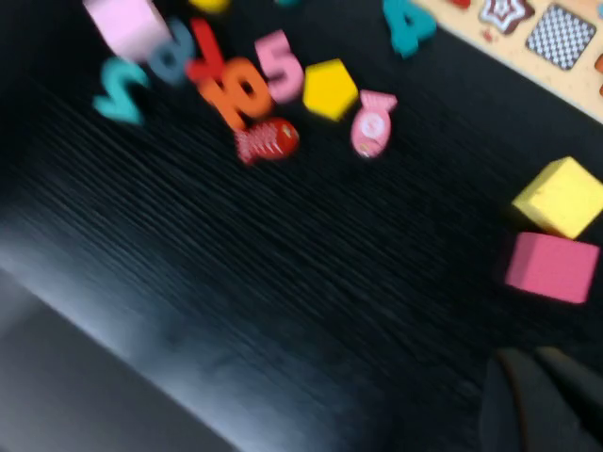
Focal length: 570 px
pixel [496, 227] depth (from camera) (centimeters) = 37
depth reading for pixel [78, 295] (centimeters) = 40
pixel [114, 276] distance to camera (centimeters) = 40
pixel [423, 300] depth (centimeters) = 38
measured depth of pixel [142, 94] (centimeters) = 39
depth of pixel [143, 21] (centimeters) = 37
